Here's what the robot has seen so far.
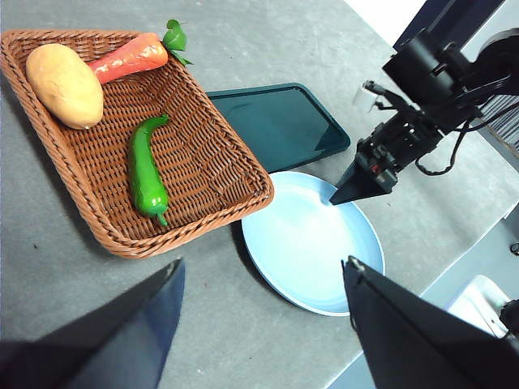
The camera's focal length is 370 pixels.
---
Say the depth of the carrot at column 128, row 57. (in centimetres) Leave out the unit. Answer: 43.8
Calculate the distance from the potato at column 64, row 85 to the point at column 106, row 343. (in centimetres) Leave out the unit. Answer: 35.3
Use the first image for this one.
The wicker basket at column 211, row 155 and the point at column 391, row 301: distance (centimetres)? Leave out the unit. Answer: 36.6
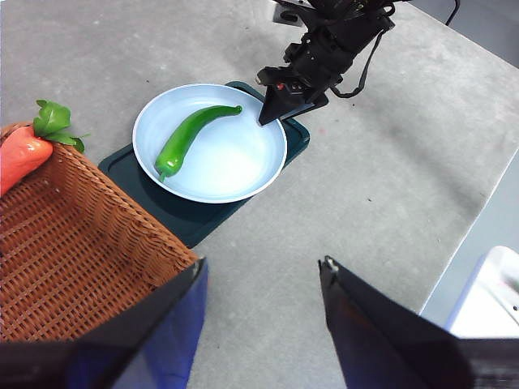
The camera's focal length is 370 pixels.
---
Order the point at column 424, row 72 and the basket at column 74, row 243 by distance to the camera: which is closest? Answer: basket at column 74, row 243
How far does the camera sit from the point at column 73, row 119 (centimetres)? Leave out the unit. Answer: 49.6
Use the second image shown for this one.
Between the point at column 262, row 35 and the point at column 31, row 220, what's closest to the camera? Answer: point at column 31, row 220
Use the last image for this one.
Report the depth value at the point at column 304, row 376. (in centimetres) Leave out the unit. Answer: 37.4
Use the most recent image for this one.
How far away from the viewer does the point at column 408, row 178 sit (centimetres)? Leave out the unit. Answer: 54.3
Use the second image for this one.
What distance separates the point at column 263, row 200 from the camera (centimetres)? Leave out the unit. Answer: 48.0
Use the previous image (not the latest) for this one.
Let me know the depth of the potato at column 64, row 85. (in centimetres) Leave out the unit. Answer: 36.0
